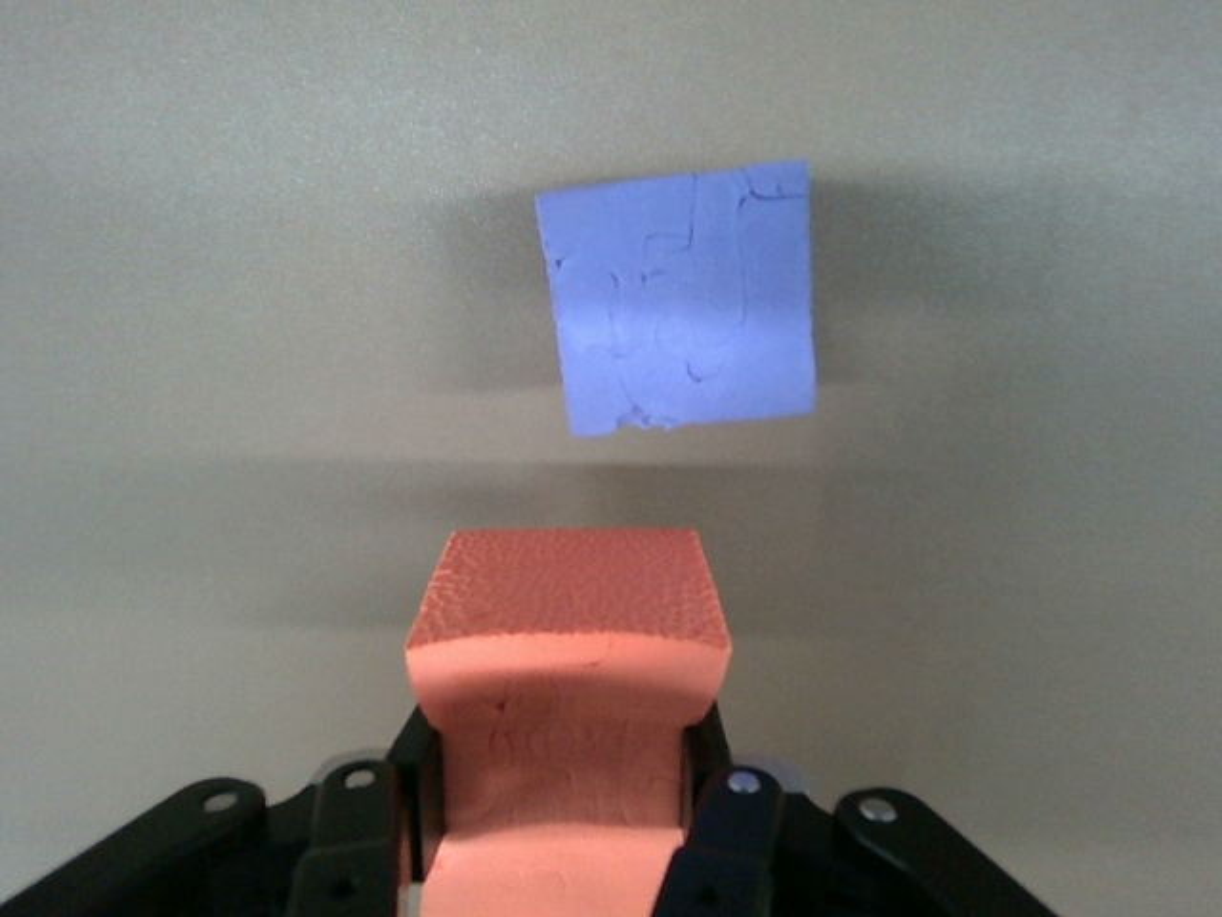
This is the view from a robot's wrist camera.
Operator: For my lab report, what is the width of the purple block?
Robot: ~0.060 m
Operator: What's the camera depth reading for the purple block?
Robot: ~0.173 m
